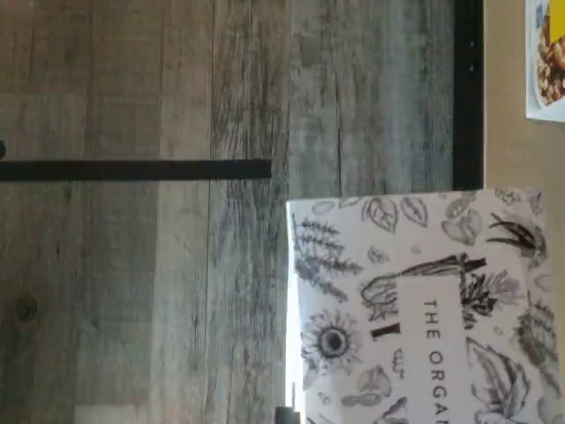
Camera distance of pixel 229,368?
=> 47.3 centimetres
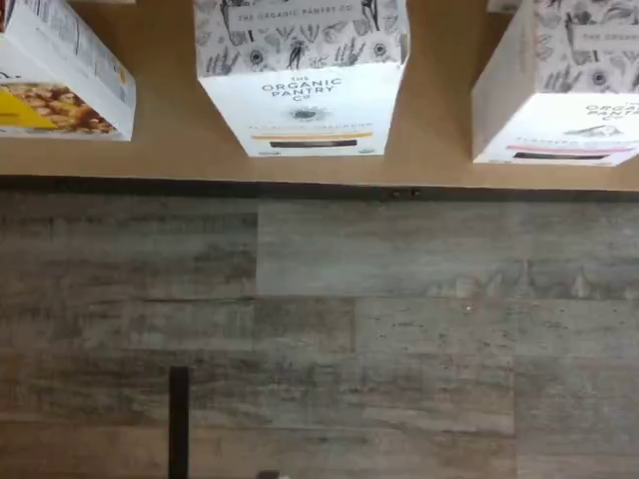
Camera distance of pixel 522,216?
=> 58.9 centimetres
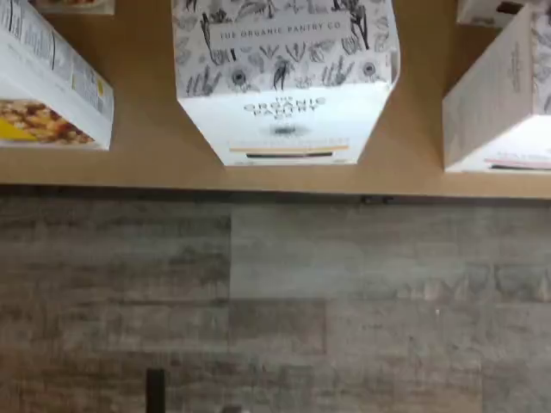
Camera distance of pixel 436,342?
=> 51.2 centimetres
